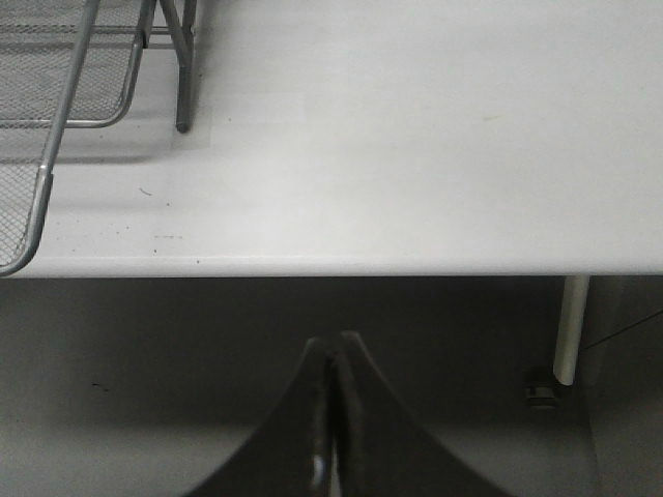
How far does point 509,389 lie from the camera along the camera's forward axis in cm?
104.7

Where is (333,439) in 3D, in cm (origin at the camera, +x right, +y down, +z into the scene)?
(0.1, 3.4, 8.6)

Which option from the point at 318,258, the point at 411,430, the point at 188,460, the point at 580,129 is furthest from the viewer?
the point at 188,460

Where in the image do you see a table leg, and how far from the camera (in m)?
(570, 325), 0.899 m

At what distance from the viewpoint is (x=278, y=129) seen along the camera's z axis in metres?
0.406

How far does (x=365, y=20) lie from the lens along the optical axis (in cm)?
44.9

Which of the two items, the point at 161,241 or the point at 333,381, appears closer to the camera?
the point at 333,381

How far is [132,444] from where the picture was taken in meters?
1.024

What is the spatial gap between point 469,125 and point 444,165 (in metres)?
0.042

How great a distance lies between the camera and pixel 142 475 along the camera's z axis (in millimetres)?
1001

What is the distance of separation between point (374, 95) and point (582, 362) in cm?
77.5

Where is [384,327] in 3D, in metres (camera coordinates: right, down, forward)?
(0.122, 0.197, 1.101)

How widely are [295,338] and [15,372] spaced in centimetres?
59.8

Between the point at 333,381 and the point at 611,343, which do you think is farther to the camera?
the point at 611,343

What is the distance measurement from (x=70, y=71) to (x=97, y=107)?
85mm

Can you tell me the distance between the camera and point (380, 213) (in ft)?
1.228

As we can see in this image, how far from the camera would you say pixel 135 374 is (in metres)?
1.076

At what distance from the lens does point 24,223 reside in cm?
37.7
